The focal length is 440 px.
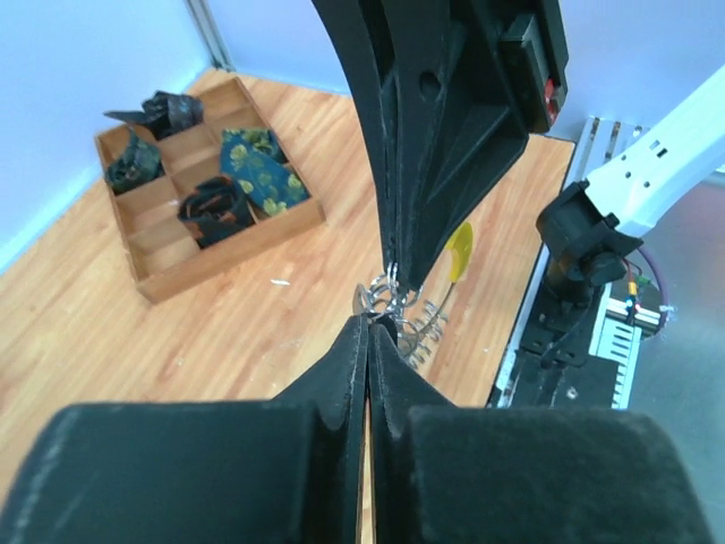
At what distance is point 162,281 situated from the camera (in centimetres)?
56.9

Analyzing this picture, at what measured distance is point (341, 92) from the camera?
82.7cm

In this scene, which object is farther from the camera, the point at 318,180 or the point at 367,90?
the point at 318,180

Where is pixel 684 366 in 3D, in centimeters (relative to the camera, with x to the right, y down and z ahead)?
(33.8, 9.7, 46.9)

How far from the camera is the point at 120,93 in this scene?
2.498 ft

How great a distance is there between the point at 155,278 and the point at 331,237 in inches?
9.18

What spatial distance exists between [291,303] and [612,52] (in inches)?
21.86

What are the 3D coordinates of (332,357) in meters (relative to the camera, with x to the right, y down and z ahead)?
(-0.009, 0.020, 0.107)

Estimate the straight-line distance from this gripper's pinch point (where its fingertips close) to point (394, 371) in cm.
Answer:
4.9

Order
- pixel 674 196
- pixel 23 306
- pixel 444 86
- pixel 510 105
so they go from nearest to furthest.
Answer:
pixel 444 86
pixel 510 105
pixel 674 196
pixel 23 306

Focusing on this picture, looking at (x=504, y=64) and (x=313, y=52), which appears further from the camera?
(x=313, y=52)

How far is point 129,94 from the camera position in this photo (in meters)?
0.777

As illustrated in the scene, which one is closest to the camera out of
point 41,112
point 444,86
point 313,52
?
point 444,86

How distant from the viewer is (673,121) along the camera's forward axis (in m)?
0.361

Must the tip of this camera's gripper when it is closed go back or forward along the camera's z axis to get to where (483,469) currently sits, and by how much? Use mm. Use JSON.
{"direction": "back", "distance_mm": 112}

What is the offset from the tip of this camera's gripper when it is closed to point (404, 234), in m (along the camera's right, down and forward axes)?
(0.014, -0.035, 0.023)

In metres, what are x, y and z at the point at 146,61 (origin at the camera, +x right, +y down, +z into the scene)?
(-0.401, -0.386, 0.788)

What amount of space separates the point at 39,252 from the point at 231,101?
391 mm

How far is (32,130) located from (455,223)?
2.445 ft

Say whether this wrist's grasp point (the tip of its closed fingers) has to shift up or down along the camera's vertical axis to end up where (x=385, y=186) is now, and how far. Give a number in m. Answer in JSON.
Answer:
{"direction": "up", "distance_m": 0.053}

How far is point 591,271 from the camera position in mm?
416

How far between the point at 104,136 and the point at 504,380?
0.724 metres

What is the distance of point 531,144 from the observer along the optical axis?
66.8cm

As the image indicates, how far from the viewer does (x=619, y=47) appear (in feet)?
1.953

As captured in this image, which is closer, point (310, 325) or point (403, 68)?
point (403, 68)

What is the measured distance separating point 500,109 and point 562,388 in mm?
387

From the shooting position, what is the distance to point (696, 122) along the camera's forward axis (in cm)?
34.6
